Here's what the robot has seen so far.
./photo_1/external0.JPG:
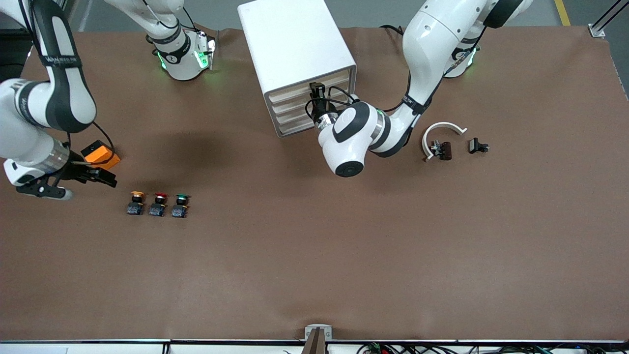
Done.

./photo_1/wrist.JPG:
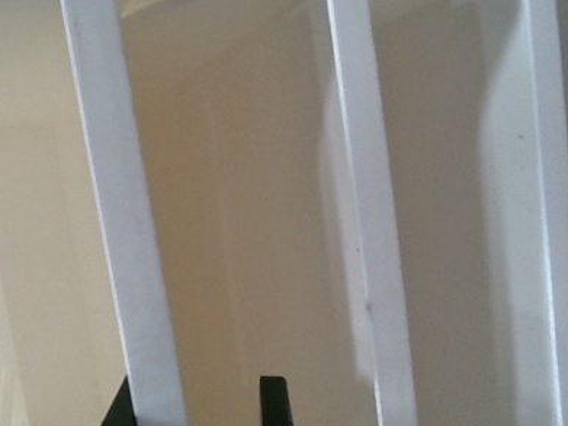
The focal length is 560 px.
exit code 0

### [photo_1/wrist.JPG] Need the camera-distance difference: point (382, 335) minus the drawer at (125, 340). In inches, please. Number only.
1.3

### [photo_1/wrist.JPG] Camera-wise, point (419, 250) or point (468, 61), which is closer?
point (468, 61)

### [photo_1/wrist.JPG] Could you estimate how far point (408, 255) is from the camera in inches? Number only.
9.8

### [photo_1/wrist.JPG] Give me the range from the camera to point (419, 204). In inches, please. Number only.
9.4

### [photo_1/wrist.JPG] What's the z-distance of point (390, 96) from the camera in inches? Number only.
9.5

